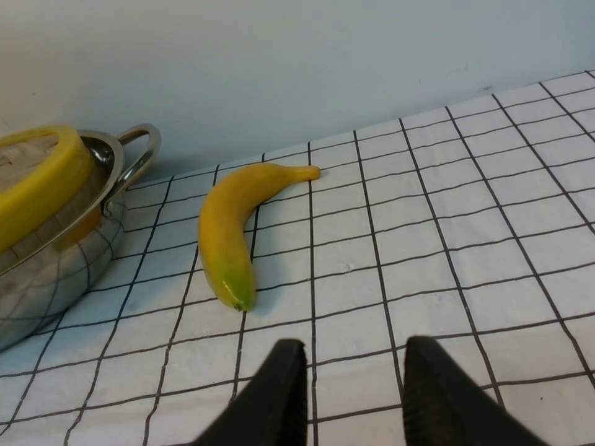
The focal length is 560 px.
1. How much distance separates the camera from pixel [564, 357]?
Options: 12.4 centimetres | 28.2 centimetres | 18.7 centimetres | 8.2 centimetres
28.2 centimetres
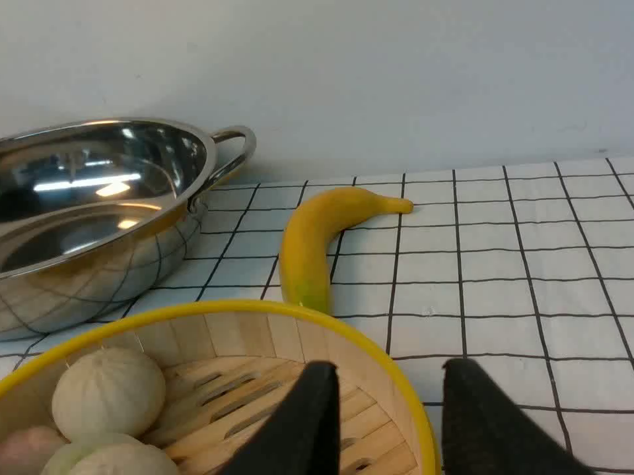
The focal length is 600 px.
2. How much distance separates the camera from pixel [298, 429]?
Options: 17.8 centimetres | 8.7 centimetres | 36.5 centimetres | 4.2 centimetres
8.7 centimetres
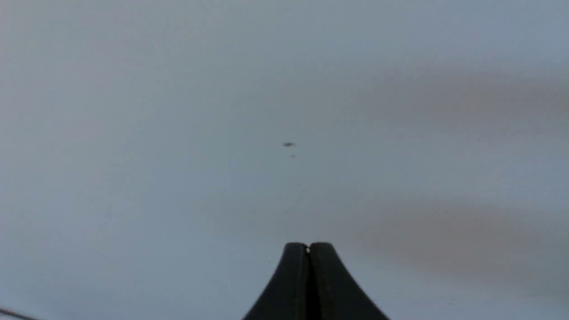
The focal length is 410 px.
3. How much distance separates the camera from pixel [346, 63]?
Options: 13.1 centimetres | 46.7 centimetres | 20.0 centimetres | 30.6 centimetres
20.0 centimetres
